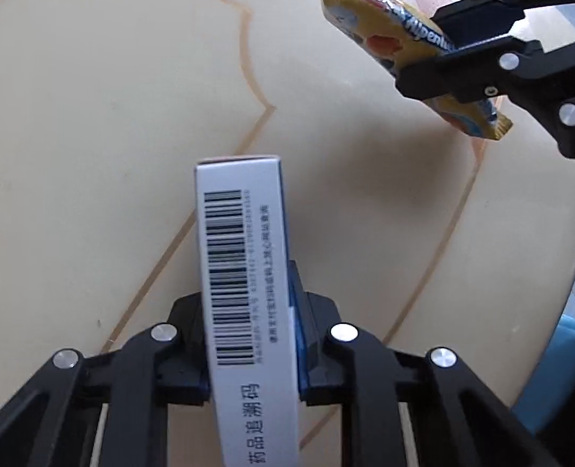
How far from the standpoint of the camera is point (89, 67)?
0.416ft

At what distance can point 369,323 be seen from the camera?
0.137 meters

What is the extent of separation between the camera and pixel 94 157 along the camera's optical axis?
0.415 ft

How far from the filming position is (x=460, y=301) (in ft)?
0.468

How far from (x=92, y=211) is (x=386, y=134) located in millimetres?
138

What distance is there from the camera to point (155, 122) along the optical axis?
0.130 m

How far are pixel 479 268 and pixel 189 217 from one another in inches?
5.54

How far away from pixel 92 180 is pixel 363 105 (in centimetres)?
13.0

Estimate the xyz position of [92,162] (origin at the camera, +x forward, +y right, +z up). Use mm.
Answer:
(126, -89, 31)

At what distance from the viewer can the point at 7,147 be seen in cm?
12.1

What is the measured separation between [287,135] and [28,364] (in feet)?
0.577

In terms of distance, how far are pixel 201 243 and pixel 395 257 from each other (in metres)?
0.097

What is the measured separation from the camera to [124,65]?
0.129 meters

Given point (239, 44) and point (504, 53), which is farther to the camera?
point (239, 44)

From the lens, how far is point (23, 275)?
121 millimetres

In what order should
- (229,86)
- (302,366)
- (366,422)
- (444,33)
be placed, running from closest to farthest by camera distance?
(366,422), (302,366), (444,33), (229,86)

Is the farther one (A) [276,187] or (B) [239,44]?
(B) [239,44]

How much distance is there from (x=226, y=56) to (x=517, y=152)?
0.168 metres

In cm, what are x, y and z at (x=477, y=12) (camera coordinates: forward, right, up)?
(8.8, 7.7, 8.0)

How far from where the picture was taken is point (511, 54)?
76 millimetres

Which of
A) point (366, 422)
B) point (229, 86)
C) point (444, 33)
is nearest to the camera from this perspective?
point (366, 422)

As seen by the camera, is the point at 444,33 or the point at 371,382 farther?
the point at 444,33

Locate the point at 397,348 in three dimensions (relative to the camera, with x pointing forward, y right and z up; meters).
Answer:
(0.138, 0.051, -0.054)
